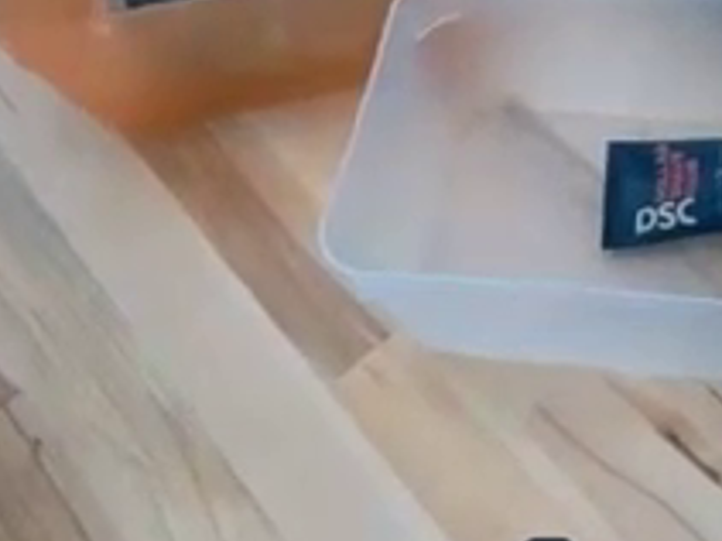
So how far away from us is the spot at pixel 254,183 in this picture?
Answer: Its depth is about 48.8 cm.
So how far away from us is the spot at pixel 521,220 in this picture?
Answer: Its depth is about 43.4 cm.
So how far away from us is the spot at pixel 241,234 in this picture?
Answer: Its depth is about 47.6 cm.
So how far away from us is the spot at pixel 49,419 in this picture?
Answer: Its depth is about 45.8 cm.
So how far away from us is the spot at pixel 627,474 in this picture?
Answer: Its depth is about 36.7 cm.
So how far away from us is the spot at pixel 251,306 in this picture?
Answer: Its depth is about 45.6 cm.
